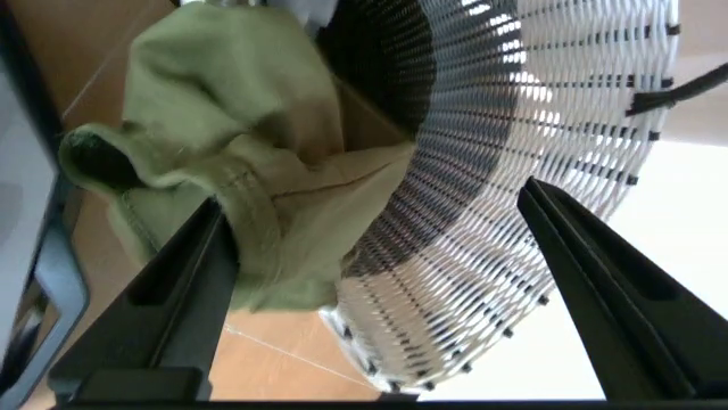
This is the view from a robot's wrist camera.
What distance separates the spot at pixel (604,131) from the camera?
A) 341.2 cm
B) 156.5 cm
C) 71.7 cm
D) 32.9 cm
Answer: D)
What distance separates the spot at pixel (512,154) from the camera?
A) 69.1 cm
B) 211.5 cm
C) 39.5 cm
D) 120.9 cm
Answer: C)
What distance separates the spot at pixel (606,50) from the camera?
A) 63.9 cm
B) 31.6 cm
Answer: B)
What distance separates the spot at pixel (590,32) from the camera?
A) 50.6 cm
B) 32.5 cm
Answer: B)
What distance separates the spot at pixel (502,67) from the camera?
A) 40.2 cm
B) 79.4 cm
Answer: A)
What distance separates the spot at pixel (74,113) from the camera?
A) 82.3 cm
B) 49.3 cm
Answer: B)
